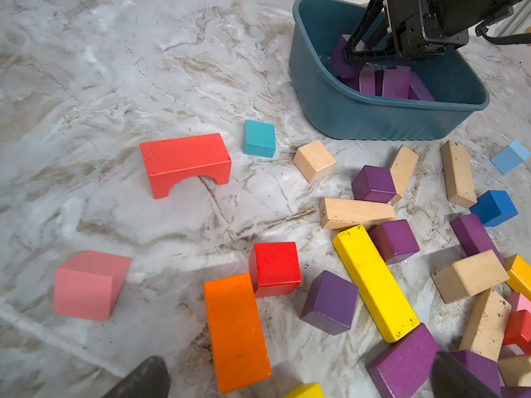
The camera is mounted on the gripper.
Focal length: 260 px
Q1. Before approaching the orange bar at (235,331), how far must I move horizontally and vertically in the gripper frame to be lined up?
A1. 3.8cm left, 3.7cm down

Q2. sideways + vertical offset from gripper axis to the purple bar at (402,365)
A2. 7.3cm right, 8.8cm down

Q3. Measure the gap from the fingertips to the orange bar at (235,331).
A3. roughly 7.0cm

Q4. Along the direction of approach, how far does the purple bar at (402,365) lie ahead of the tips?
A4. roughly 6.1cm

